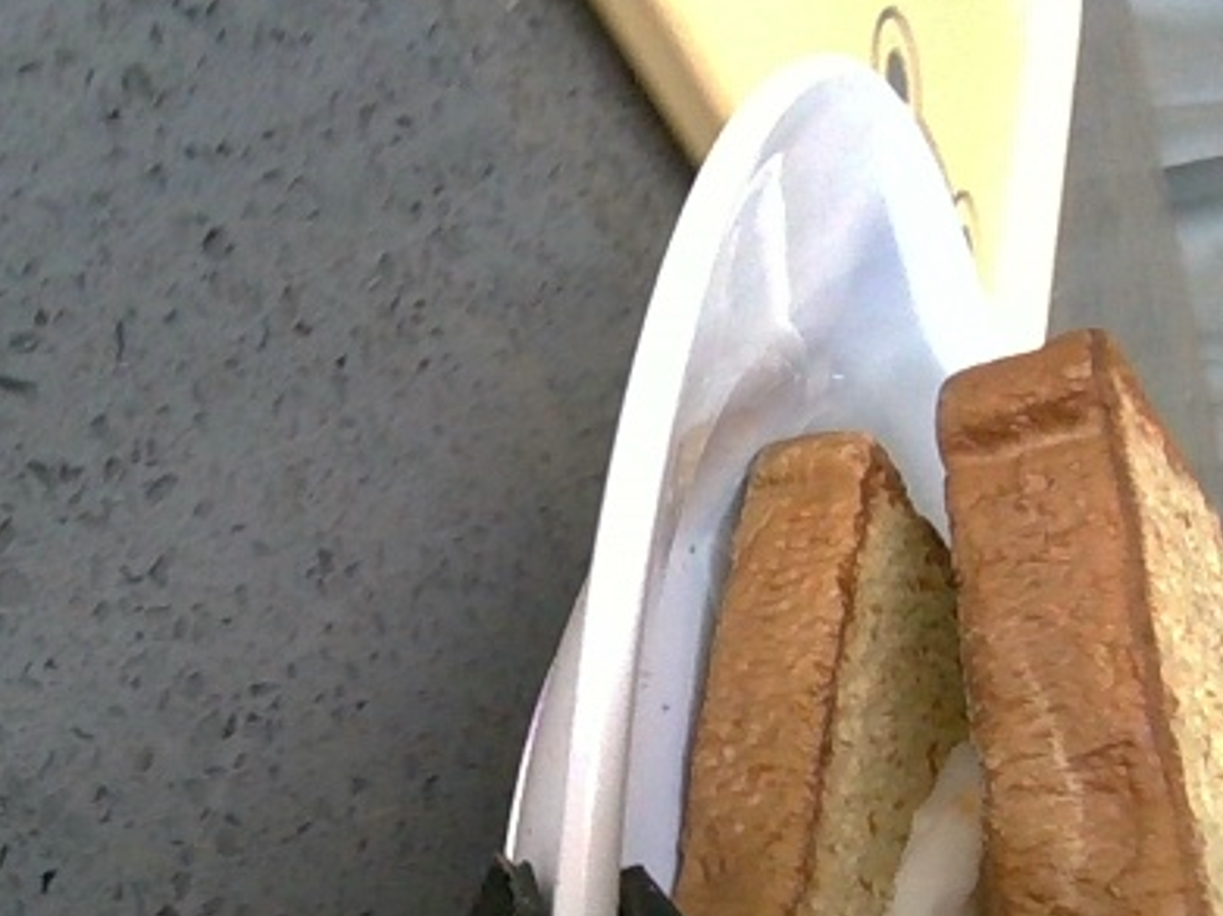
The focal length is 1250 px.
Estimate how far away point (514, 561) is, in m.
0.154
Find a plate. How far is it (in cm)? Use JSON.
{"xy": [814, 292], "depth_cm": 15.9}
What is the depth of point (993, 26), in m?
0.340
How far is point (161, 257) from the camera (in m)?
0.113
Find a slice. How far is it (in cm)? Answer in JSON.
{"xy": [830, 723], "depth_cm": 12.5}
